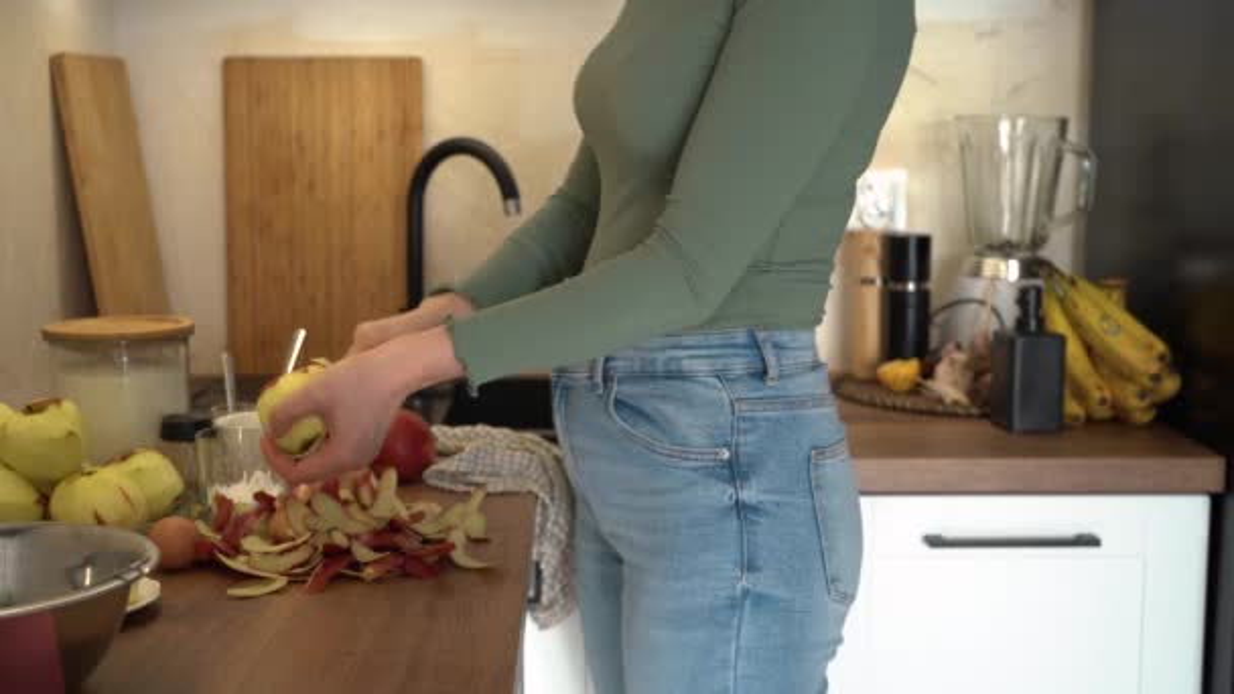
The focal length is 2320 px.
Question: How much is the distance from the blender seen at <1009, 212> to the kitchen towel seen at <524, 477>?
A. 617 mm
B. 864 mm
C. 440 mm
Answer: B.

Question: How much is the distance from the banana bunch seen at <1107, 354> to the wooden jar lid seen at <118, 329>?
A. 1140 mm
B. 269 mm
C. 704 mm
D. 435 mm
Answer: A.

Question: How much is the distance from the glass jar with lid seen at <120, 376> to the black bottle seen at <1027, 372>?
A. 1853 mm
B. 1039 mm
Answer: B.

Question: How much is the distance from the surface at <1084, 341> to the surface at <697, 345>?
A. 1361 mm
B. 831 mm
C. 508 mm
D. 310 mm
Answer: B.

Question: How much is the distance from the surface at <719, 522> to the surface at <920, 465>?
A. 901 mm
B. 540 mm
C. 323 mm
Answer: B.

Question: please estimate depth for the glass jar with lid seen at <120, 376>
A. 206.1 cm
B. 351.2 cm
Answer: A.

